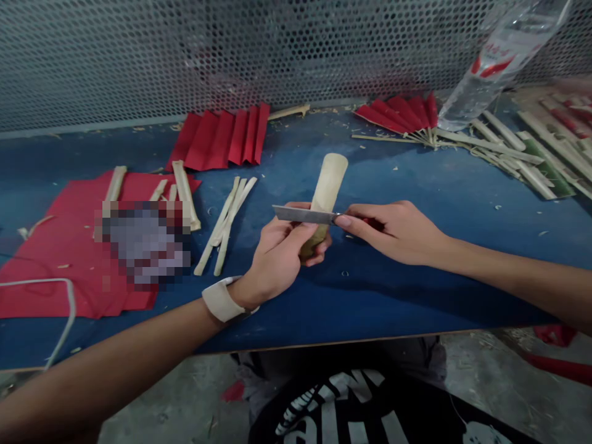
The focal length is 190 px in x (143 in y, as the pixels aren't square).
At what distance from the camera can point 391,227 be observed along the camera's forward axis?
0.189 m

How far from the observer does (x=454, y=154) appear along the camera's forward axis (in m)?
0.328

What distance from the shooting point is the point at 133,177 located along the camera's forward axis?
418mm

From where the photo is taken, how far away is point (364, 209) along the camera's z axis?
202 mm

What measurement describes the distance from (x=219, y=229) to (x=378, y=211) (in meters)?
0.241

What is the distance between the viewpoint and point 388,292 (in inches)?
9.03

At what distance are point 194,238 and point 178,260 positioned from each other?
0.048 meters

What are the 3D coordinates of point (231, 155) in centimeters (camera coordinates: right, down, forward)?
(-12.1, -17.1, 39.6)

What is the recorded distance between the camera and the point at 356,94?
16.67 inches

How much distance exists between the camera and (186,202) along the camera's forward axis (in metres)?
0.353

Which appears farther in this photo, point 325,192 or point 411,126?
point 411,126

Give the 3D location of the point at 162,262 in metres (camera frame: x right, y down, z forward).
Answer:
(-0.191, 0.079, 0.302)

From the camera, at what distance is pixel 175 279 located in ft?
0.973

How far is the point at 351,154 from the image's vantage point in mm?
358

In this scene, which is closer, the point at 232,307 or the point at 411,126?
the point at 232,307

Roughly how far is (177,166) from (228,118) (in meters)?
0.195

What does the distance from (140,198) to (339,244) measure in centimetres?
36.6

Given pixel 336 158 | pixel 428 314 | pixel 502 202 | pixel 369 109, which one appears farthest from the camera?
pixel 369 109

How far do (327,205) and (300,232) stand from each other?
45 mm

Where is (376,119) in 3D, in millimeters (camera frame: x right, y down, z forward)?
(174, -287, 395)

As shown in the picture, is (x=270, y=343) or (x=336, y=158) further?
(x=270, y=343)

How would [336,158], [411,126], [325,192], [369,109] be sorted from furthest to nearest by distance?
[369,109], [411,126], [325,192], [336,158]

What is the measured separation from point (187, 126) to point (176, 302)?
45.6 centimetres
